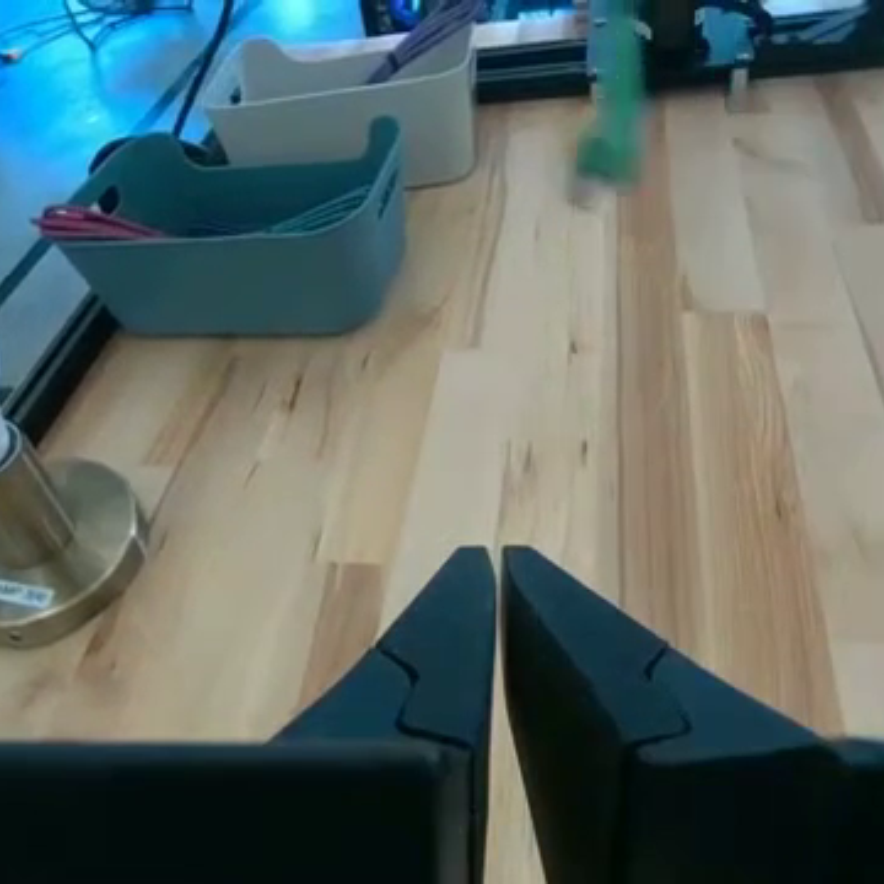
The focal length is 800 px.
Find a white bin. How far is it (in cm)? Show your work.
Position in the image: (290, 109)
Edges: (210, 119), (473, 105)
Apparent span = √((473 − 210)² + (119 − 105)²) = 263 px
Real span ≈ 18.4 cm
Depth = focal length × real span / apparent span = 800 × 18.4 / 263 = 56.0 cm
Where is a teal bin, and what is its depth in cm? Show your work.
Position in the image: (259, 281)
Edges: (60, 248), (403, 222)
Apparent span = √((403 − 60)² + (248 − 222)²) = 344 px
Real span ≈ 20.2 cm
Depth = focal length × real span / apparent span = 800 × 20.2 / 344 = 47.0 cm
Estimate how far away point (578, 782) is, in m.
0.070
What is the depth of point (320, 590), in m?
0.361
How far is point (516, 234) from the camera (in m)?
0.533
